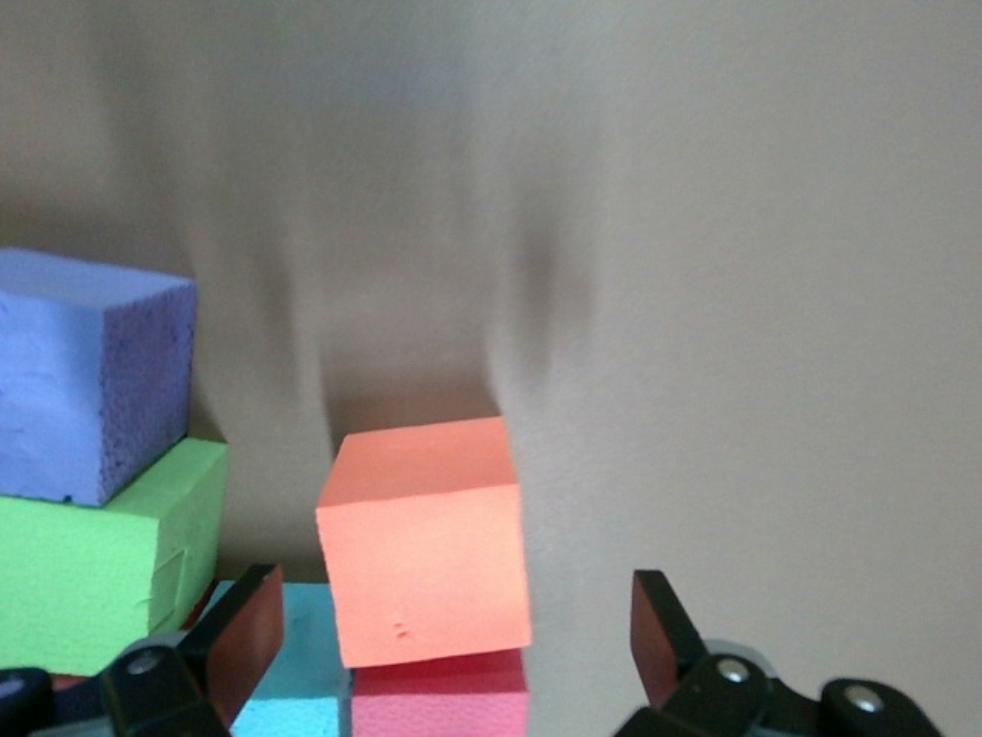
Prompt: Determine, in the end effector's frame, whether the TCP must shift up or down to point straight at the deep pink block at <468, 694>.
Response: In gripper coordinates, pointing straight at the deep pink block at <468, 694> requires the gripper to move down.

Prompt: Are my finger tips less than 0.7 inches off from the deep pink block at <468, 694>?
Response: No.

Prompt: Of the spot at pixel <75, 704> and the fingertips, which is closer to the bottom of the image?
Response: The spot at pixel <75, 704> is nearer the bottom of the image than the fingertips.

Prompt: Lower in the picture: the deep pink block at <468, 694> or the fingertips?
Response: The deep pink block at <468, 694> is lower in the picture.

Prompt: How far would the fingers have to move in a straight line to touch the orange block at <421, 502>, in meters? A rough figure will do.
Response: The fingertips are 0.03 meters from the orange block at <421, 502>.

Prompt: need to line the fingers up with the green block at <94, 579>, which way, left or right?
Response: My answer: left.

